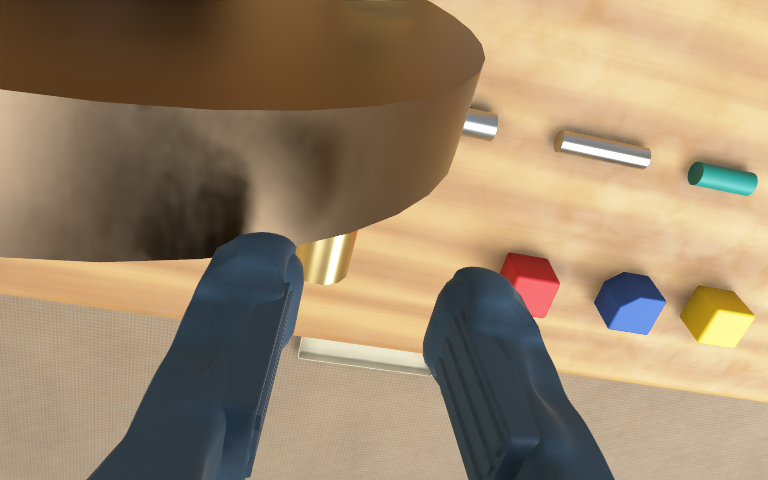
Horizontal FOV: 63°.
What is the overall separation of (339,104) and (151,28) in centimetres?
4.6

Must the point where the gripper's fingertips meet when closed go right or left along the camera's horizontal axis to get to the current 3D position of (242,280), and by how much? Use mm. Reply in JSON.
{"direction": "left", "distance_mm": 19}

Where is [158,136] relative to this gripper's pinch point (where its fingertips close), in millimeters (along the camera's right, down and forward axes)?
(-33, -29, -20)

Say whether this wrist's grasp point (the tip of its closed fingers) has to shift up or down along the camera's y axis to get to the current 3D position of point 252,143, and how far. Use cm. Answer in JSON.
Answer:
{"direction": "up", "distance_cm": 2.9}

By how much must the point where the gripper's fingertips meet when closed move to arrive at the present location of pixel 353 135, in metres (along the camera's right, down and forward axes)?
(-0.002, -0.032, 0.002)

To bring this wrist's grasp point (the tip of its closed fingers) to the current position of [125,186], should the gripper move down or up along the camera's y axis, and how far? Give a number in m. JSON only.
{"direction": "up", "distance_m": 0.021}

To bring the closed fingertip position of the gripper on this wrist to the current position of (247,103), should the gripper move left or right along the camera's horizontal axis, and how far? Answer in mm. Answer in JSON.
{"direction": "left", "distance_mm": 20}

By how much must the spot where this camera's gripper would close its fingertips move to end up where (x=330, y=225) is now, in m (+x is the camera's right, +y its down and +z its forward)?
(-0.008, -0.015, 0.012)

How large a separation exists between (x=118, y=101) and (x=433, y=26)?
126 mm

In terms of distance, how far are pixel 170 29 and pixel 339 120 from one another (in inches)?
1.81

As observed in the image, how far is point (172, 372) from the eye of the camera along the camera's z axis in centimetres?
8.6

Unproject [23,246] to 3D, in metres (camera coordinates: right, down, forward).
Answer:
(-0.061, 0.001, 0.106)

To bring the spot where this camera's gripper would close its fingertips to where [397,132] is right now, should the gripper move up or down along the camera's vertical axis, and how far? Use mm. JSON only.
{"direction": "up", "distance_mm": 35}

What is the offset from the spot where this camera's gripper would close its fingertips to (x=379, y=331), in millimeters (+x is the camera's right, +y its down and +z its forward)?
(-1, 76, 482)

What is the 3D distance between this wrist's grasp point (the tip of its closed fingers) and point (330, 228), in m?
0.020

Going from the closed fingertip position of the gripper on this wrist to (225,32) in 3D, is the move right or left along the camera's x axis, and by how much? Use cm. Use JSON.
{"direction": "left", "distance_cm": 3.2}

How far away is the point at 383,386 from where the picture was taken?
1.724 metres

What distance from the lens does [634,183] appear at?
0.534 meters

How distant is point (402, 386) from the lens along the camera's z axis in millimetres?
1727

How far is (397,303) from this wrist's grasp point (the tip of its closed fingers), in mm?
468
